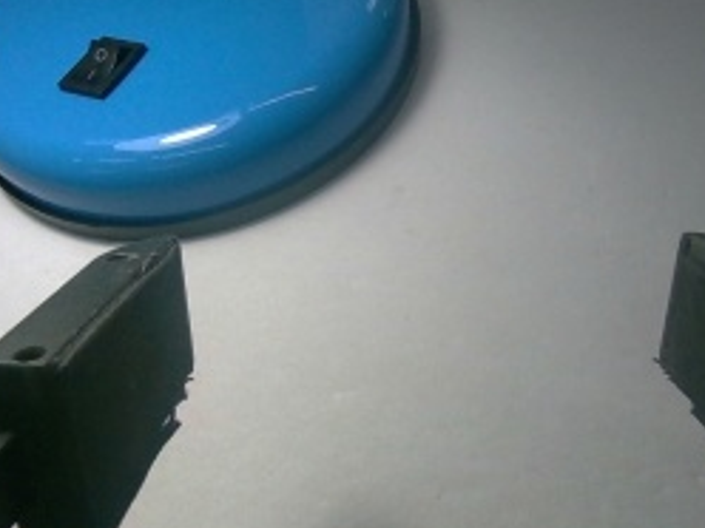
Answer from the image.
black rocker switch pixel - (100, 66)
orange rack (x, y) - not found
